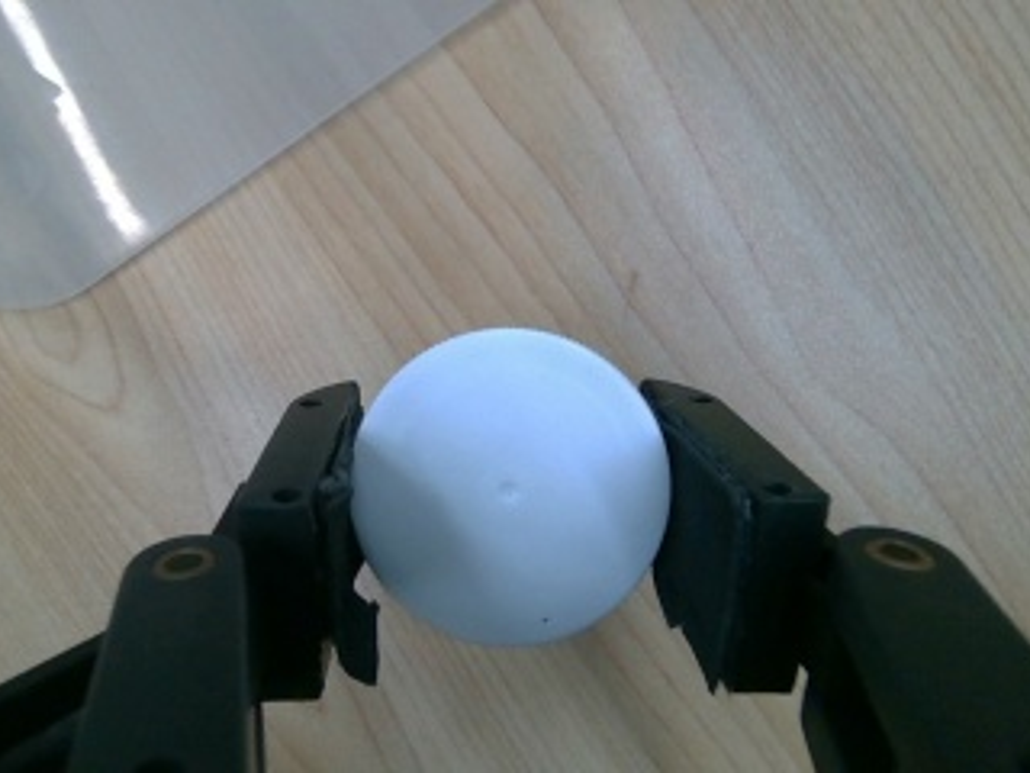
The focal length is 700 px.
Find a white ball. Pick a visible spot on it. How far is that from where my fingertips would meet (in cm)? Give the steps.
Where the fingertips would meet: pixel (498, 427), depth ≈ 11.2 cm
White ball: pixel (513, 475), depth ≈ 8.5 cm
Forward = object depth − fingertip depth = 8.5 − 11.2 = -2.7 cm
Right of the fingertips ≈ 0.0 cm
Down from the fingertips ≈ 0.4 cm
Straight-line distance = √(forward² + right² + down²) = √((-2.7)² + 0.0² + 0.4²) = 2.7 cm
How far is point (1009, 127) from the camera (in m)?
0.133
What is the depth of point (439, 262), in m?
0.139
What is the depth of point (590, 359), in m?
0.088
